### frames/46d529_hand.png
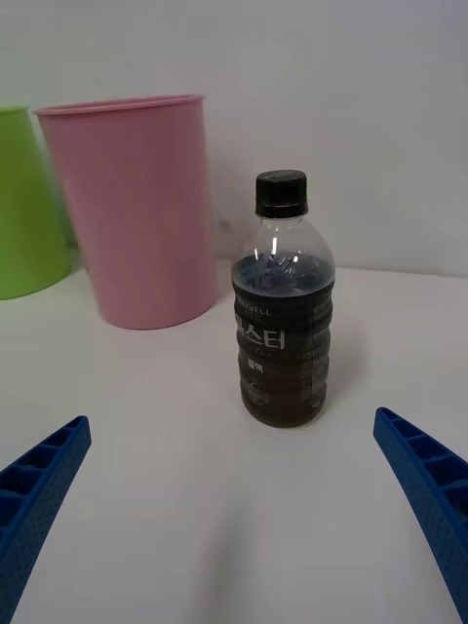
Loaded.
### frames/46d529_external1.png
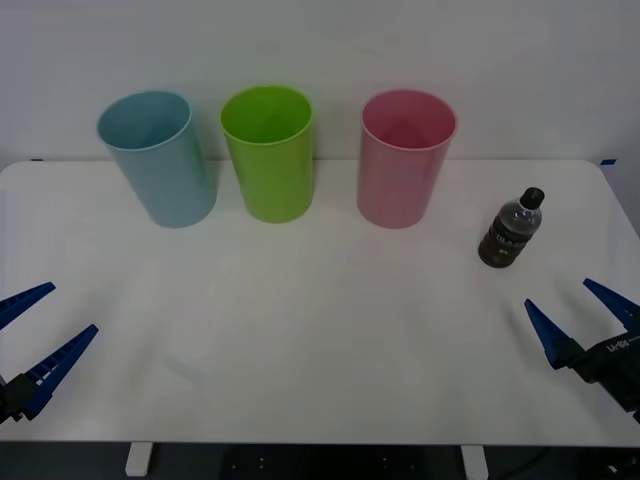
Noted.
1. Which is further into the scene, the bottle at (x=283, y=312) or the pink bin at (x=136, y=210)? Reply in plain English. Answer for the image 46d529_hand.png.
I'd go with the pink bin.
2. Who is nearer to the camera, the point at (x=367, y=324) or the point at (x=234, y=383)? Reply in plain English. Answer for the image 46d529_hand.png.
the point at (x=234, y=383)
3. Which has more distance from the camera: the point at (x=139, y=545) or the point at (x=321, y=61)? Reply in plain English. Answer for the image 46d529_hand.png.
the point at (x=321, y=61)
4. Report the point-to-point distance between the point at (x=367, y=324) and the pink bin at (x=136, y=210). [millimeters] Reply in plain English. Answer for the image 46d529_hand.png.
Somewhere around 259 millimeters.
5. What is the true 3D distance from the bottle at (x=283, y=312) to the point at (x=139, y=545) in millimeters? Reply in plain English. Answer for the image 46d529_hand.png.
Somewhere around 164 millimeters.
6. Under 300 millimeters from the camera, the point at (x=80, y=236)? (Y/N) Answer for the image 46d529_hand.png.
N
